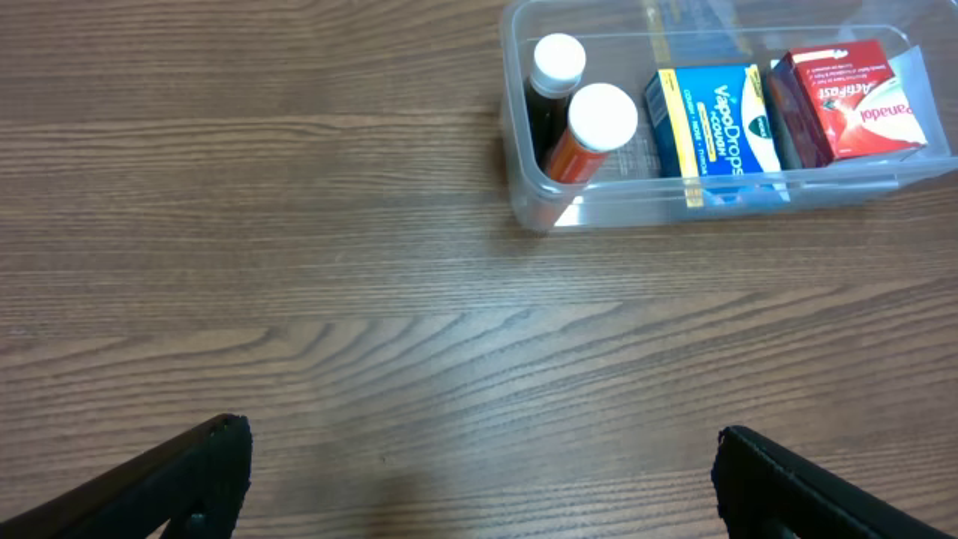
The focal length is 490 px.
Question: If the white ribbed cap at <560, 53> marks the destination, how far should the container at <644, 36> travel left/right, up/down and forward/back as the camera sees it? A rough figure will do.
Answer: left: 7cm / down: 4cm / back: 6cm

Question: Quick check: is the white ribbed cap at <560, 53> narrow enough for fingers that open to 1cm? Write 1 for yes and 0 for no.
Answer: 0

